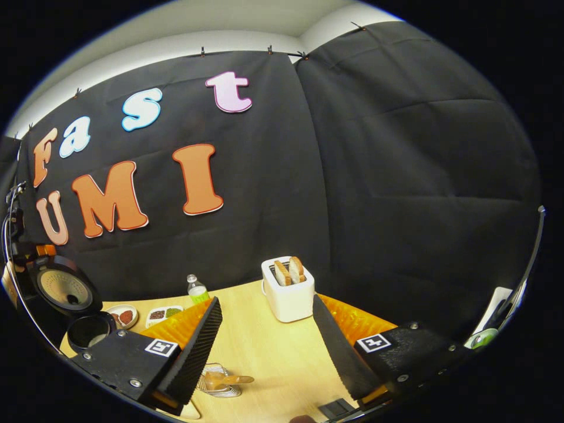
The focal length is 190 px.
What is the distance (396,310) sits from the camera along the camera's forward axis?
0.622m

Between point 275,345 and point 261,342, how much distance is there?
1.83 inches

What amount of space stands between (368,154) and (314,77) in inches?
22.27

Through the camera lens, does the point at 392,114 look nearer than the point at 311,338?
No

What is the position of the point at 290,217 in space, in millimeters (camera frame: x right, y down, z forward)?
(41, 30, 883)

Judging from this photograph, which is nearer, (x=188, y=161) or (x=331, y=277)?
(x=188, y=161)

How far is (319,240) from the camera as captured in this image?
0.972 meters

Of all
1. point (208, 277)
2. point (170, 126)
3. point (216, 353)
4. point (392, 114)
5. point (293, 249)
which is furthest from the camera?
point (293, 249)

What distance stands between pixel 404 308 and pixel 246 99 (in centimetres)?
127.3

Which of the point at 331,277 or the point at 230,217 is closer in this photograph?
the point at 230,217

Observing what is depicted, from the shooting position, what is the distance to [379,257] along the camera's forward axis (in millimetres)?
711

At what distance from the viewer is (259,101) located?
73.9 centimetres

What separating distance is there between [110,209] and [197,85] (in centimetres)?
74.2

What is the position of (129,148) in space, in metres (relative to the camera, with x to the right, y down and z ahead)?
(-0.624, -0.307, 0.550)

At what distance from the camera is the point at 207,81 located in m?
0.622

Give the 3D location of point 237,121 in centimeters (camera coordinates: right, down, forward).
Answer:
(-18.6, -44.8, 72.2)

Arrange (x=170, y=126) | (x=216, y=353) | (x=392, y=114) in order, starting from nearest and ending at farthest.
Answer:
(x=216, y=353) → (x=392, y=114) → (x=170, y=126)

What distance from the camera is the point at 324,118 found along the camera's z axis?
0.804 m

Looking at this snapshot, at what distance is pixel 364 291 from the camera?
790 millimetres

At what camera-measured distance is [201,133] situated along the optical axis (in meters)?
0.669

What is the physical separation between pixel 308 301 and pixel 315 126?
0.881 meters

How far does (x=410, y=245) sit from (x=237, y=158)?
799 millimetres

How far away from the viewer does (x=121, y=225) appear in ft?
1.917
